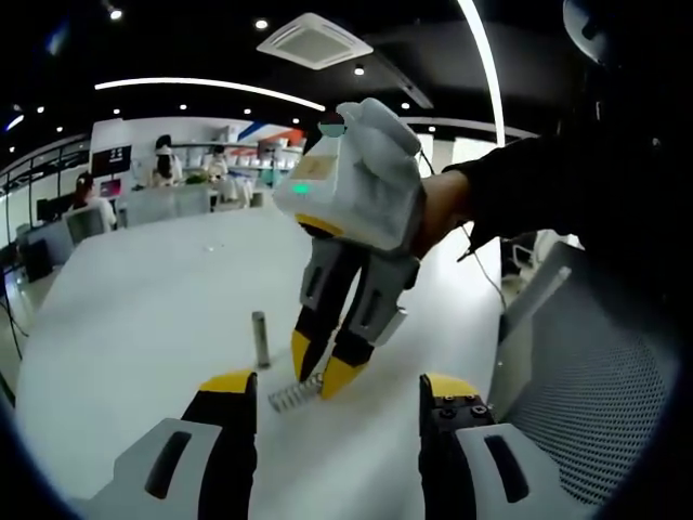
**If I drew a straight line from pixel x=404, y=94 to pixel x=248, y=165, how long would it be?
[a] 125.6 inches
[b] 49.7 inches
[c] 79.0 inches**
a

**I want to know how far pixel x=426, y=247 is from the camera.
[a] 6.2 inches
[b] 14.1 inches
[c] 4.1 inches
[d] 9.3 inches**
a

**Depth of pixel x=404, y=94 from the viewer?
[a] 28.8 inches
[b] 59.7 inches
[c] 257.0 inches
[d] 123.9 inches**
d

